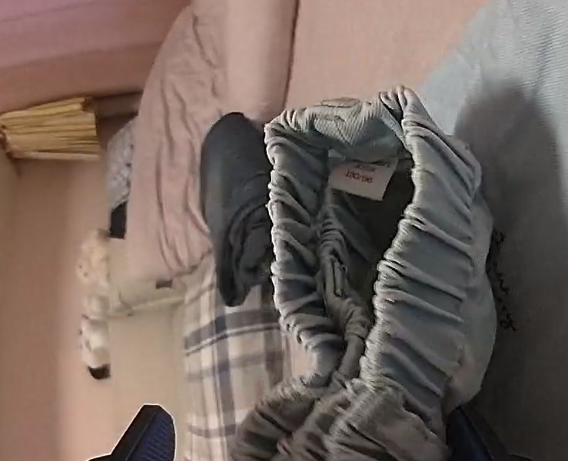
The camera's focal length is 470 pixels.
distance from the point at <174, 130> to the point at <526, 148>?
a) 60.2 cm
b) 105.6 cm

b) 105.6 cm

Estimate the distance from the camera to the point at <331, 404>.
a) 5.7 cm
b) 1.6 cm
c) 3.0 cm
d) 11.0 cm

d) 11.0 cm

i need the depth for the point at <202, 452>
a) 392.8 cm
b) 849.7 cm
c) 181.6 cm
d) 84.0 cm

d) 84.0 cm

